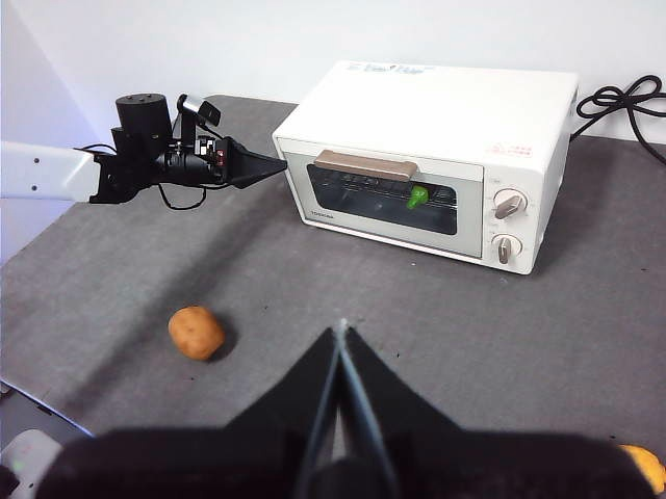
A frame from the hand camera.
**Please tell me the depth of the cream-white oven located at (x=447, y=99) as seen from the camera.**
24.7 inches.

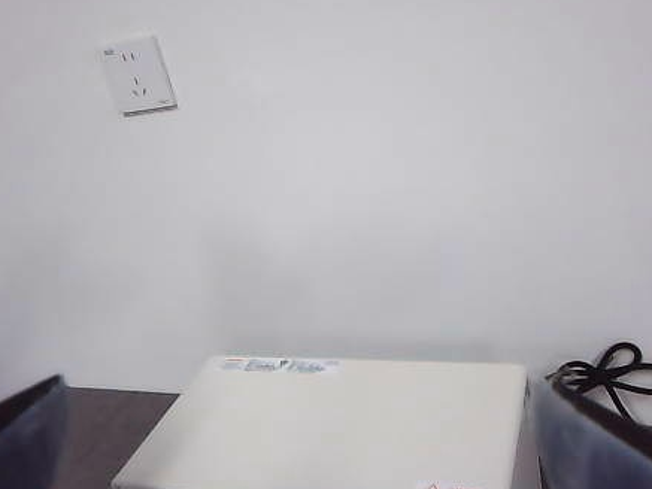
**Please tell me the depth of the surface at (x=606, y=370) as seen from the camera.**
31.6 inches.

